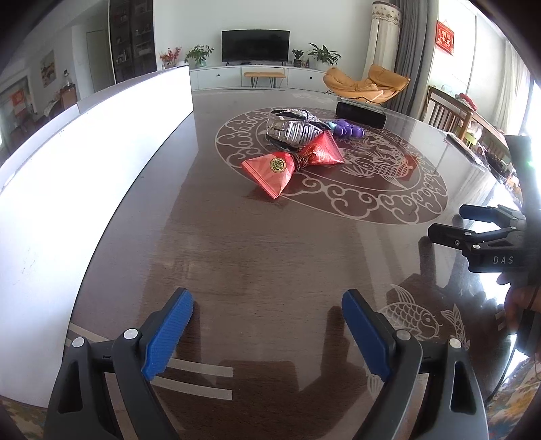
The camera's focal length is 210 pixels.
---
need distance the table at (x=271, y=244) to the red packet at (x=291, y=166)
3.0in

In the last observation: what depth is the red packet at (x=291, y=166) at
7.0in

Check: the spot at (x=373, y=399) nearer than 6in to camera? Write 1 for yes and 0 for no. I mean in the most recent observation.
1

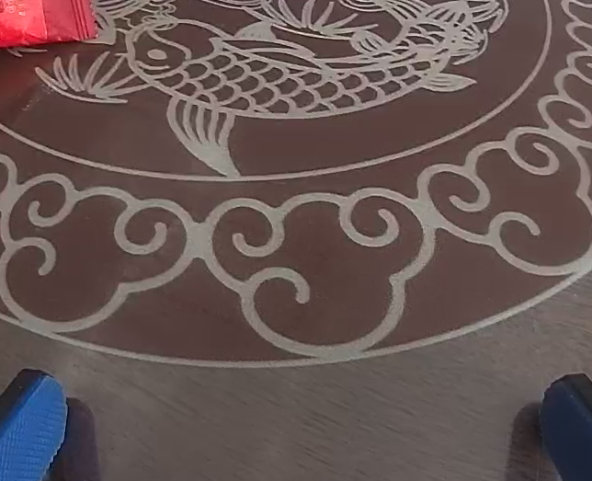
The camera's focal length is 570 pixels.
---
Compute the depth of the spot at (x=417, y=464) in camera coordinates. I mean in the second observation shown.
4.2in

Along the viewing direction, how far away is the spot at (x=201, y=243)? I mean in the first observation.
5.7in

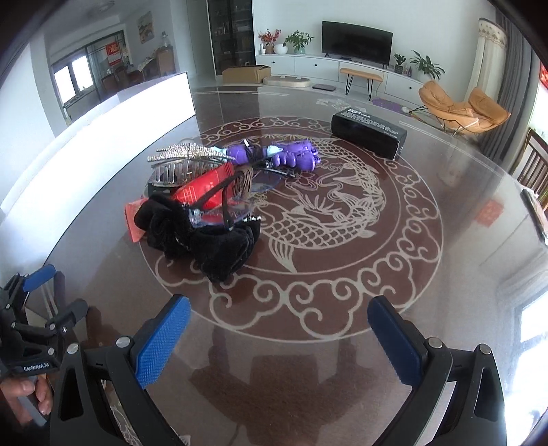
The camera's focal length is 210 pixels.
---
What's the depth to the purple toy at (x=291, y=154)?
8.4in

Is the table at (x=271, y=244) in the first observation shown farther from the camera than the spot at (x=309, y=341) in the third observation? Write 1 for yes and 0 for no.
1

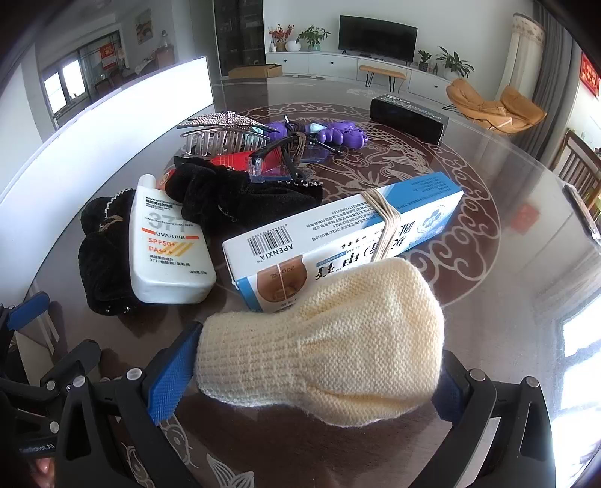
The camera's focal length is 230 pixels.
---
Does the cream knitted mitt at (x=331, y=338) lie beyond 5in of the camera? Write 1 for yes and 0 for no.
0

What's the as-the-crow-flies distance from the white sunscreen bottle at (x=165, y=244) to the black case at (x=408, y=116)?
11.7in

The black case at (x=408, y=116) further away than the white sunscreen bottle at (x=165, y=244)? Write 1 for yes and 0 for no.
1

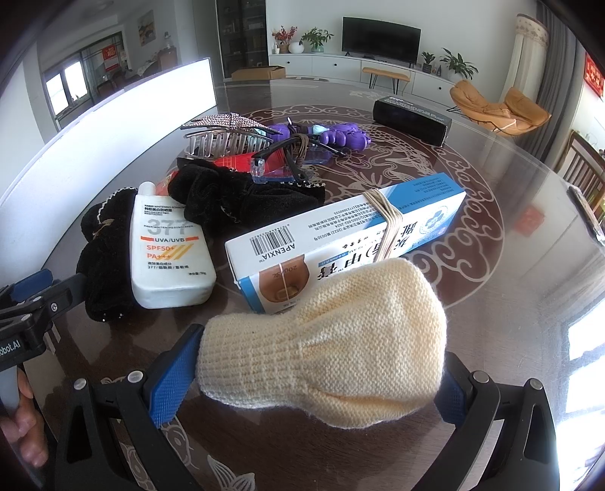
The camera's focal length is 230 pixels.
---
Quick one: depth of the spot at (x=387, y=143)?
9.2in

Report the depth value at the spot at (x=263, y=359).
2.9in

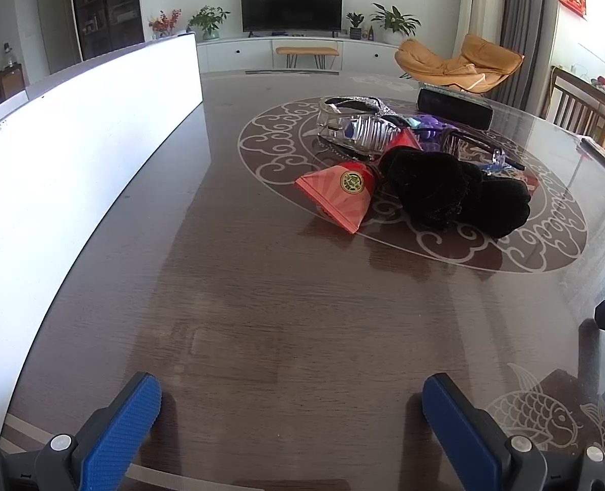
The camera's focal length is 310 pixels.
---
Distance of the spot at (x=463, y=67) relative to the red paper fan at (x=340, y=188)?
74.0in

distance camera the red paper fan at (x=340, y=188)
6.9in

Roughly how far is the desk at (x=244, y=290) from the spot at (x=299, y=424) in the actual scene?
2.6in

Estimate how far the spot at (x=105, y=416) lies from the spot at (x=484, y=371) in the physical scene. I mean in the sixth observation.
5.7in

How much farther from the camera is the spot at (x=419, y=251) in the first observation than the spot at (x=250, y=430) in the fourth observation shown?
2.5in

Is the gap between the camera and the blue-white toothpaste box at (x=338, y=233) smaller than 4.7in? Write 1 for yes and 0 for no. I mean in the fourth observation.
1

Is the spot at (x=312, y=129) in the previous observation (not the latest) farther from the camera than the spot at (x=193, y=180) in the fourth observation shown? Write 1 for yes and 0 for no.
1

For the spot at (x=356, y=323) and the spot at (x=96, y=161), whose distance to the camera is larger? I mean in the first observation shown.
The spot at (x=96, y=161)

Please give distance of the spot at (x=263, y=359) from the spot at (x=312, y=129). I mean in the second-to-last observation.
8.4in

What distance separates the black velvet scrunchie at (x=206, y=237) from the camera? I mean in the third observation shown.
5.1in

